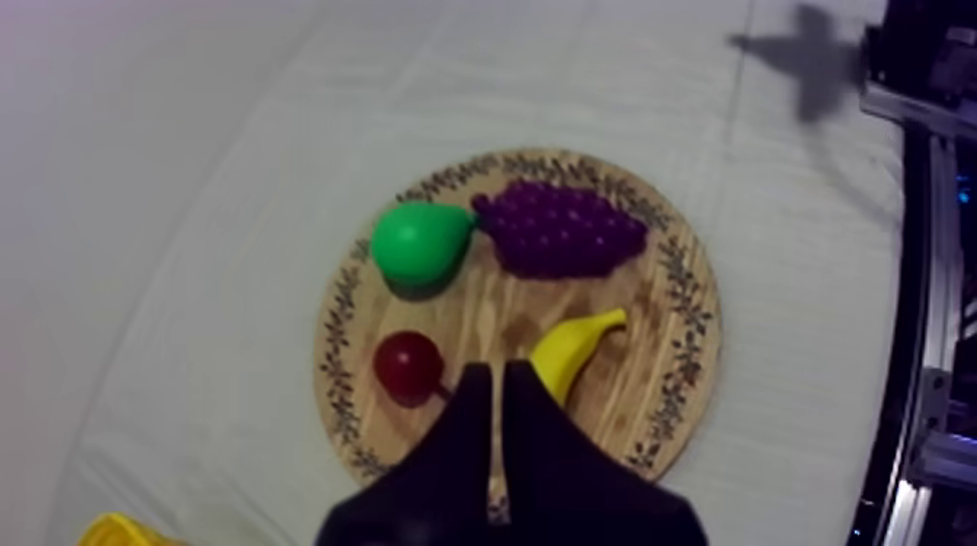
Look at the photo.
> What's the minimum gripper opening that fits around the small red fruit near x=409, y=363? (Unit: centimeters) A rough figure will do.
5 cm
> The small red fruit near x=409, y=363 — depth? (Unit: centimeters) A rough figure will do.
40 cm
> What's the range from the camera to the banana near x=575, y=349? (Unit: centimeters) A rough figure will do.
39 cm
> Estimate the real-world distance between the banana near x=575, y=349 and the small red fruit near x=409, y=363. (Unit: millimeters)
119 mm
